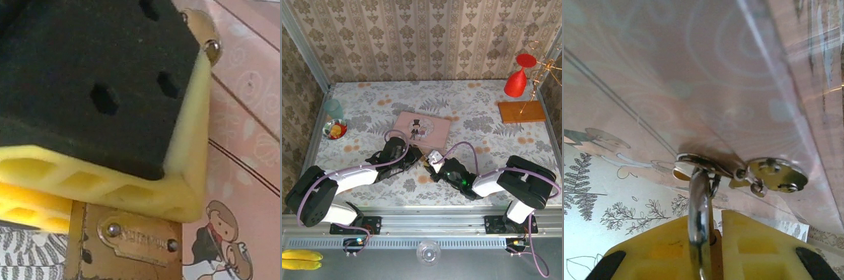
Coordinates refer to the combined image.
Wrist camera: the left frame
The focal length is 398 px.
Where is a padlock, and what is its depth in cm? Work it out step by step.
Pixel: (125, 249)
Opposite edges: (68, 241), (181, 259)
Apparent size = sqrt((181 - 68)^2 + (259 - 241)^2) = 114 px
Actual size: about 2.8 cm
Depth = focal length * actual size / apparent size = 398 * 2.8 / 114 = 9.8 cm
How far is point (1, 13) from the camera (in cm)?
6.3
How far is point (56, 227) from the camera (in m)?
0.100
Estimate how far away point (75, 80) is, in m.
0.063
